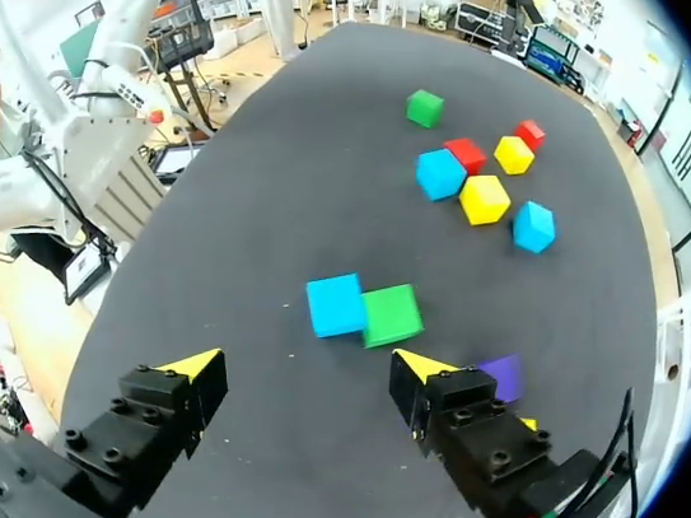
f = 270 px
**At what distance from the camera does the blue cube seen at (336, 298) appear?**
Roughly 15.3 centimeters.

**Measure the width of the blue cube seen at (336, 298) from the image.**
It's about 3.0 centimeters across.

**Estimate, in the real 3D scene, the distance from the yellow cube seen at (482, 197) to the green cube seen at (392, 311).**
I'd say 12.0 centimeters.

